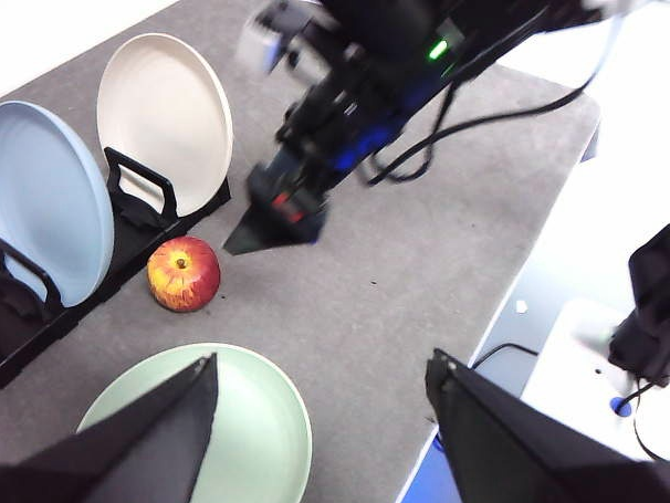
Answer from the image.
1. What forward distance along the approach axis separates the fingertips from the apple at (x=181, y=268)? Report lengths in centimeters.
35.0 cm
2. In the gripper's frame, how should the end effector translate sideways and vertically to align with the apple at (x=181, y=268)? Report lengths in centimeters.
left: 14.1 cm; down: 10.4 cm
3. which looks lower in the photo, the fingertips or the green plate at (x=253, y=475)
the green plate at (x=253, y=475)
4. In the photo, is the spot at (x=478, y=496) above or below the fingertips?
below
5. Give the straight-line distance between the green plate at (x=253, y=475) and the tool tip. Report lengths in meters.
0.338 m
